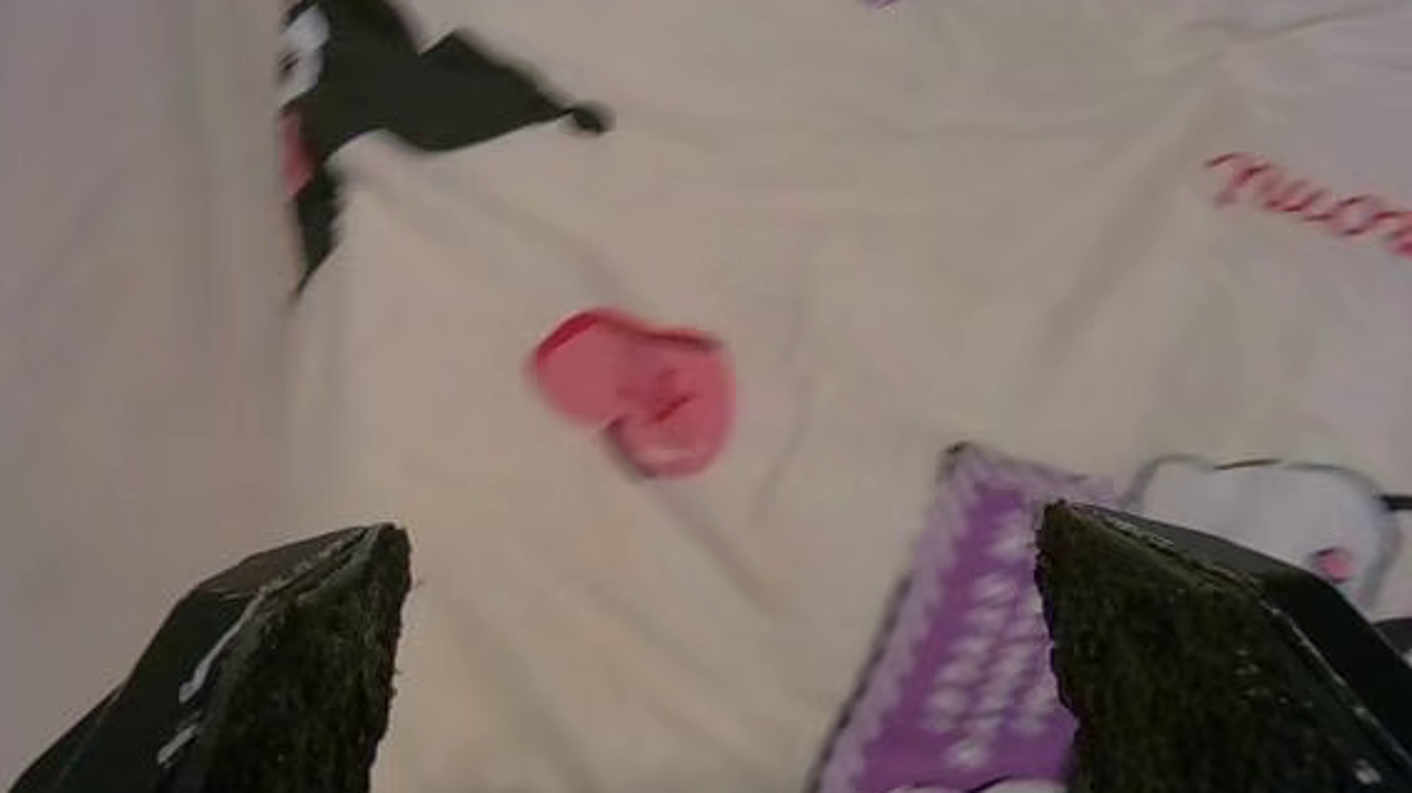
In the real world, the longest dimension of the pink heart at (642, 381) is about 72 mm.
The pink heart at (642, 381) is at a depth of 349 mm.
